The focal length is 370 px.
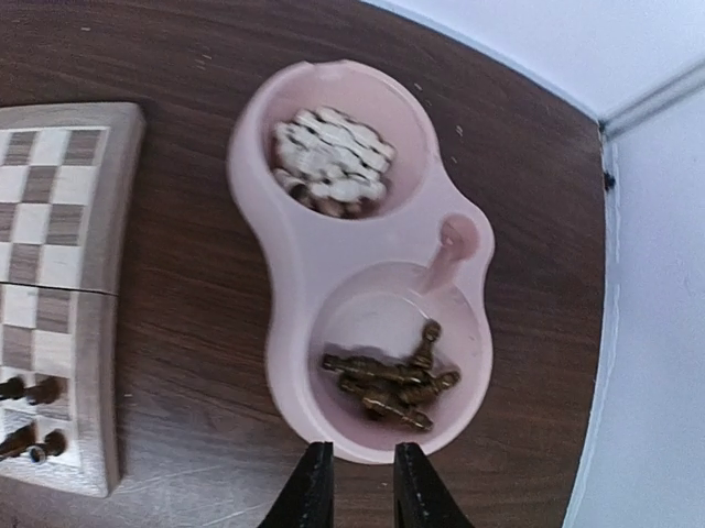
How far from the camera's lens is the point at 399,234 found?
24.2cm

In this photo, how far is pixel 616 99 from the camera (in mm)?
404

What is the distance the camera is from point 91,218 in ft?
0.686

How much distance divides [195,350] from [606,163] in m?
0.546

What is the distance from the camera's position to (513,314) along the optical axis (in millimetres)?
317

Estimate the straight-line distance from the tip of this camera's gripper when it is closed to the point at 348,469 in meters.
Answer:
0.190

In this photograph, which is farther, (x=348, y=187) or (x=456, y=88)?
(x=456, y=88)

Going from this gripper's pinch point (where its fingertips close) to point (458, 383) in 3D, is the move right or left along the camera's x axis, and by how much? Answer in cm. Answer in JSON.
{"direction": "right", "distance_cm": 7.0}

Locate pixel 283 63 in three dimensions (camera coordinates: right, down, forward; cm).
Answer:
(-6.7, -17.8, 30.0)

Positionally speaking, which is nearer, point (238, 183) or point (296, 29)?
point (238, 183)

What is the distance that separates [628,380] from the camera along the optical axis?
34.9 cm

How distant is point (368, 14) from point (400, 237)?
0.876ft

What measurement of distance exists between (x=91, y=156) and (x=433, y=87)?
1.021 feet

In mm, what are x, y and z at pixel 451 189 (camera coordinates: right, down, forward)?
(67, -51, 261)

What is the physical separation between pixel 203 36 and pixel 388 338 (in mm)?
312

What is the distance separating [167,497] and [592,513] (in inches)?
17.58

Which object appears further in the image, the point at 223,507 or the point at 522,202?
the point at 522,202

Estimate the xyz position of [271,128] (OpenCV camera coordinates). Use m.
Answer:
(-0.063, -0.096, 0.255)

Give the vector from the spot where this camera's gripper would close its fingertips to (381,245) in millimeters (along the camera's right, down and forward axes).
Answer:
(13, -64, 145)

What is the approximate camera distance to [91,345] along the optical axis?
0.640 feet

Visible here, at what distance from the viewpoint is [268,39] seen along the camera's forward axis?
0.987ft

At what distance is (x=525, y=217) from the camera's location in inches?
13.46

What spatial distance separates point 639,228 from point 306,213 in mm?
428

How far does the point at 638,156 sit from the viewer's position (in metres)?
0.405

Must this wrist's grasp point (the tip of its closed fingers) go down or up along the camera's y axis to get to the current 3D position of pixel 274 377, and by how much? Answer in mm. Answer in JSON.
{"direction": "down", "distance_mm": 22}
